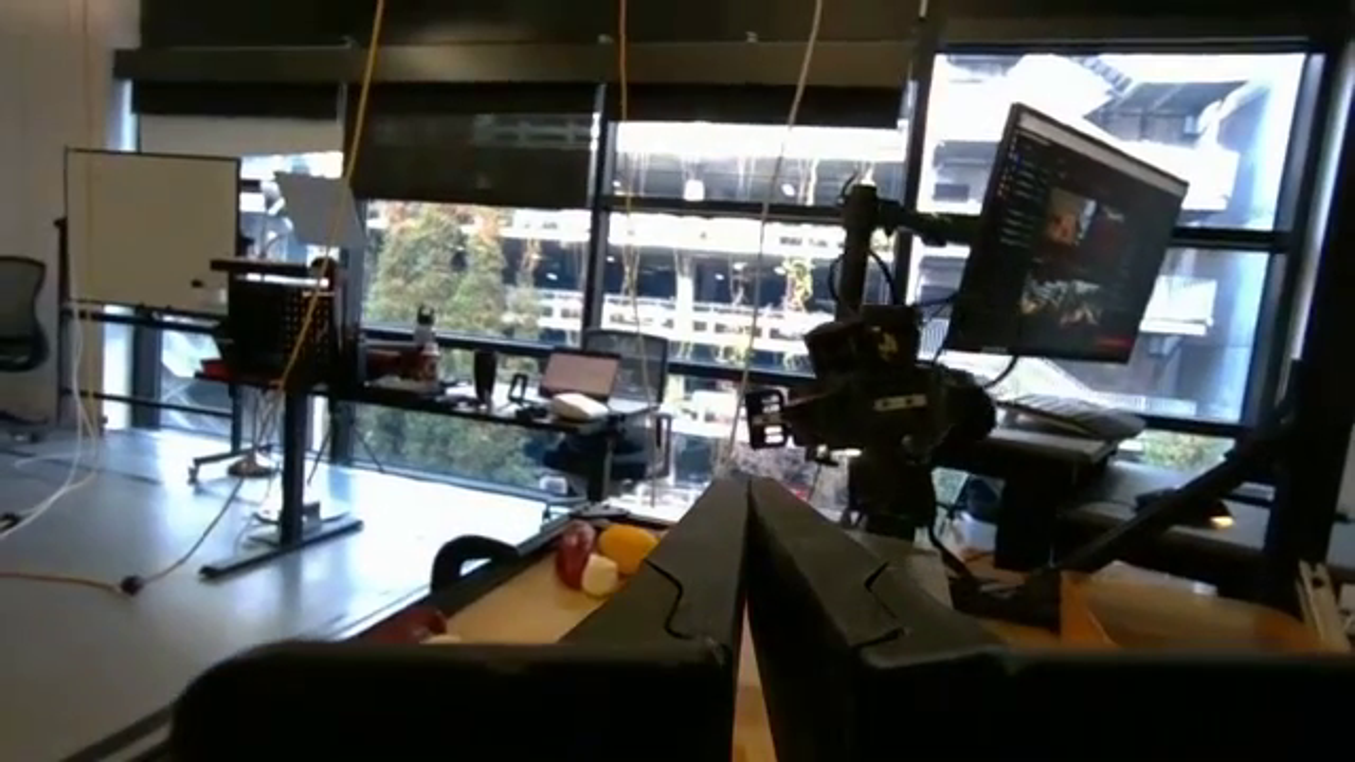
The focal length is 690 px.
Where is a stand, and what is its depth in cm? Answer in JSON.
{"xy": [303, 532], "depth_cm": 296.6}
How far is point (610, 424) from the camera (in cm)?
235.1
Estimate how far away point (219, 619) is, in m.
2.255
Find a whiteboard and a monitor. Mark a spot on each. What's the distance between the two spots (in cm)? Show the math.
Whiteboard: pixel (153, 202), depth ≈ 346.2 cm
Monitor: pixel (1080, 214), depth ≈ 108.2 cm
Offset across the image ≈ 340.4 cm
Depth offset = 346.2 − 108.2 = 238.0 cm
Total distance = √(offset across the image² + depth offset²) = √(340.4² + 238.0²) = 415.4 cm
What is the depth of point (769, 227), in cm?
324.8
